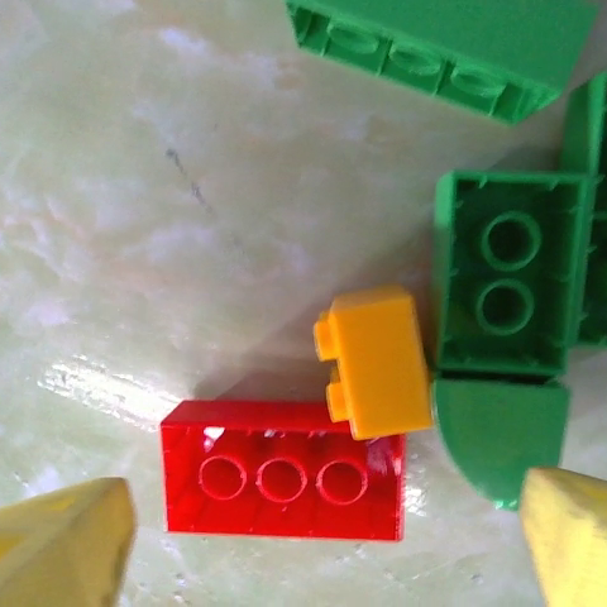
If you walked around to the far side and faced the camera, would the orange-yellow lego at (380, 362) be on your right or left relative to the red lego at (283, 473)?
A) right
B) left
B
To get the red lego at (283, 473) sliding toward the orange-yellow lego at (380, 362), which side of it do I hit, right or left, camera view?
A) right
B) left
B
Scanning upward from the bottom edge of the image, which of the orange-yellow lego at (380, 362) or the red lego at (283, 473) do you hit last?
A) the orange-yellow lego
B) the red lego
A
